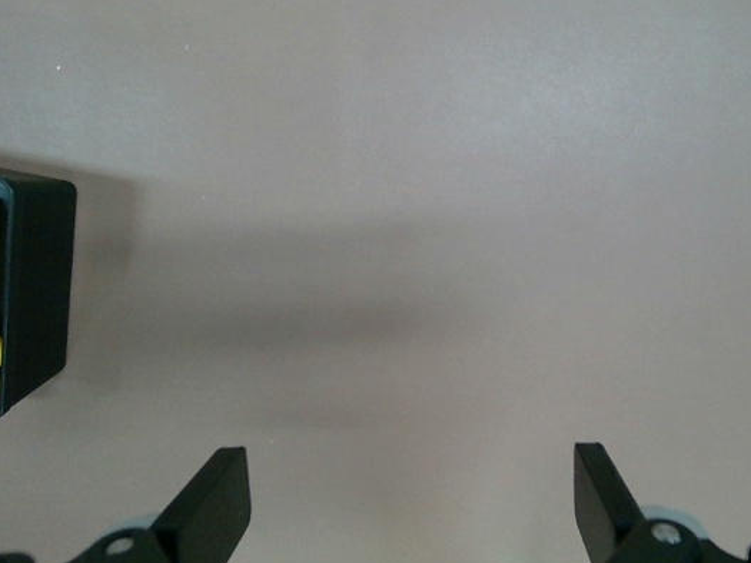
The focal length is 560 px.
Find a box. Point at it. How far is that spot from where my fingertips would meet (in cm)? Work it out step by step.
Where the fingertips would meet: pixel (412, 454), depth ~ 16.4 cm
Box: pixel (30, 285), depth ~ 54.4 cm
Forward = object depth - fingertip depth = 54.4 - 16.4 = 38.0 cm
Right of the fingertips ~ -40.4 cm
Down from the fingertips ~ -2.7 cm
Distance = sqrt(forward**2 + right**2 + down**2) = sqrt(38.0**2 + (-40.4)**2 + (-2.7)**2) = 55.5 cm
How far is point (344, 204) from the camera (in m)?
0.60
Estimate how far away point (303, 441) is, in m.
0.65
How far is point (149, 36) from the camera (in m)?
0.57
